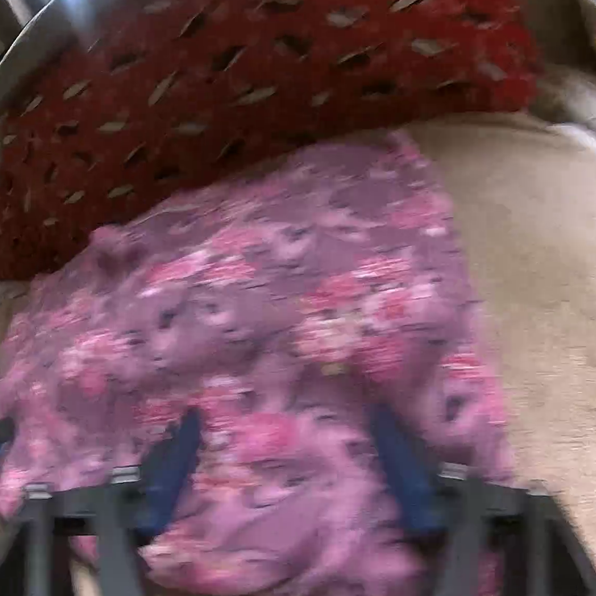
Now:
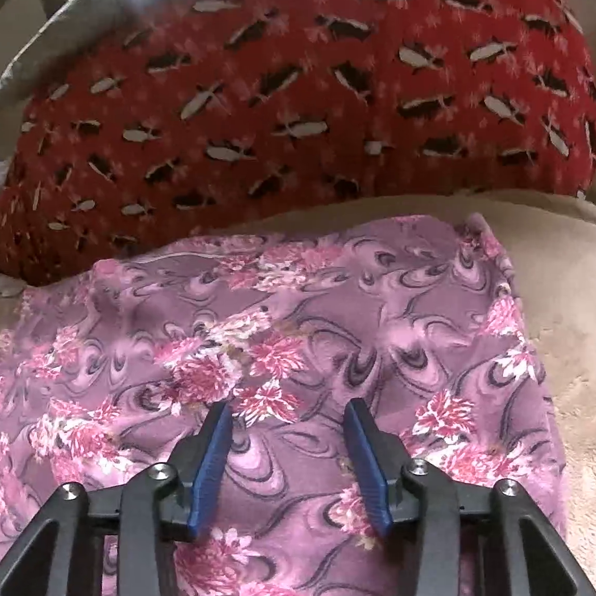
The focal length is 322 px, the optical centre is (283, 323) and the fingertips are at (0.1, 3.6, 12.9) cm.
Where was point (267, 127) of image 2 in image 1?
[225, 100]
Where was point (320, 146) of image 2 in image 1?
[270, 107]
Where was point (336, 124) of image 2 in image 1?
[283, 86]
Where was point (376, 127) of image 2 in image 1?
[318, 83]
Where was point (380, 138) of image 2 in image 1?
[324, 91]
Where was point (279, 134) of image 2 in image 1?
[235, 103]
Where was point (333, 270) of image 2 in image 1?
[282, 194]
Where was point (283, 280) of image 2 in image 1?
[245, 209]
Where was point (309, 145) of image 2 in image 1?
[263, 108]
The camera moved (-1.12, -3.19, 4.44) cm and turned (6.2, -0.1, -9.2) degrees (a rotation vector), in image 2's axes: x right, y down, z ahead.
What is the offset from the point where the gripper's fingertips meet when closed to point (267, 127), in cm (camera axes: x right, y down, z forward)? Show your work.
Same point in image 1: (225, 100)
Lens distortion: too large to triangulate
Estimated depth ≈ 27.0 cm
Right of the camera ≈ -1.5 cm
Down from the camera ≈ -18.9 cm
From the fingertips = (right, down, depth) - fingertips = (-1.5, -18.9, 27.0) - (0.1, 3.6, 12.9) = (-1.6, -22.5, 14.1) cm
Between the fingers? no
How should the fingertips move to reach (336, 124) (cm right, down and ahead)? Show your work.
Same point in image 1: (283, 86)
Lens distortion: large, but it mostly cancels out here
Corrected for the turn = (283, 86) rotated by (-6.2, 0.1, 9.2) degrees = (316, 139)
Disparity in x = 316 - 336 = -20 px
Pixels from centre = 316 - 283 = 33 px
Depth = (focal length × move right - pixels from centre × move ahead) / disparity = (322 × (-1.12) - 33 × 4.44) / (-20) = (-360.64 - 146.52) / (-20) = -507.16 / (-20) = 25.4 cm
Right of the camera ≈ 4.9 cm
Down from the camera ≈ -18.4 cm
From the fingertips = (right, down, depth) - fingertips = (4.9, -18.4, 25.4) - (0.1, 3.6, 12.9) = (4.8, -22.0, 12.5) cm
Between the fingers? no
